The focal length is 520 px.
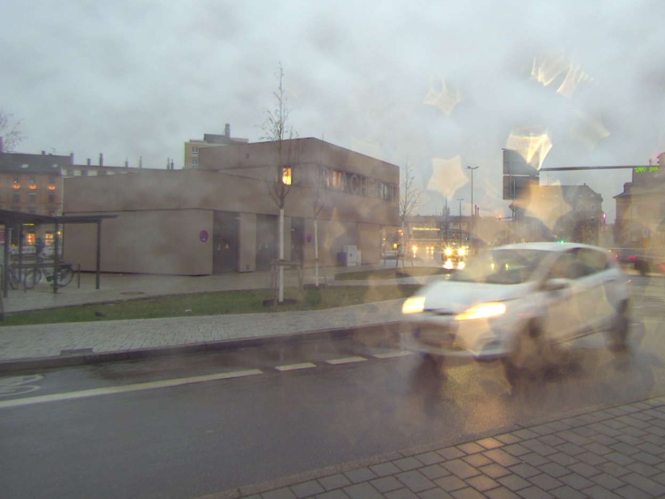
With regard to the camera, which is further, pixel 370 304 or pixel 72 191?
pixel 72 191

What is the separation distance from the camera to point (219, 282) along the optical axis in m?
20.4

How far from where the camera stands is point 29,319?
11.1 m

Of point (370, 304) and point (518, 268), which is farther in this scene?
point (370, 304)

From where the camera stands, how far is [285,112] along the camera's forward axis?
1336 cm

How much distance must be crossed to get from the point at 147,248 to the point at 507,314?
21823 mm

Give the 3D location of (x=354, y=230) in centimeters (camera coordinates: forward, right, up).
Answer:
(3622, 157, 127)

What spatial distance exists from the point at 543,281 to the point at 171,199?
814 inches

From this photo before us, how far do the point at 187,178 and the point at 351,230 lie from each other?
1419 cm

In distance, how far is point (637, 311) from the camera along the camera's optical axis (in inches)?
292

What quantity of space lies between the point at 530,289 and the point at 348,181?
1171 inches

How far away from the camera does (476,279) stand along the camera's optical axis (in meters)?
6.65

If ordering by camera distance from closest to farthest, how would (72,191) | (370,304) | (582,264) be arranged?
(582,264), (370,304), (72,191)

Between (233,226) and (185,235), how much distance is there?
2.96m

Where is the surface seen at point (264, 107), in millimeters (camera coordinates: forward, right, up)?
(13489, -1701, 3478)

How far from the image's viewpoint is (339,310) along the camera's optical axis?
10760mm

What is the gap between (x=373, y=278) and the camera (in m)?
21.6

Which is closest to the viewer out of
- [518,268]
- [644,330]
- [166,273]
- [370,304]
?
[518,268]

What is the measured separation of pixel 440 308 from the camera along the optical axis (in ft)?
21.6

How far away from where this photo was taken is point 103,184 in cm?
2666

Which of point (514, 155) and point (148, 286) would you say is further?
point (514, 155)

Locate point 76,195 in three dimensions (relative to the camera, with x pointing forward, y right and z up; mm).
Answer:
(27612, -12638, 2623)

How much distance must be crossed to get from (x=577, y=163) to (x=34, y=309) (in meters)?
23.3
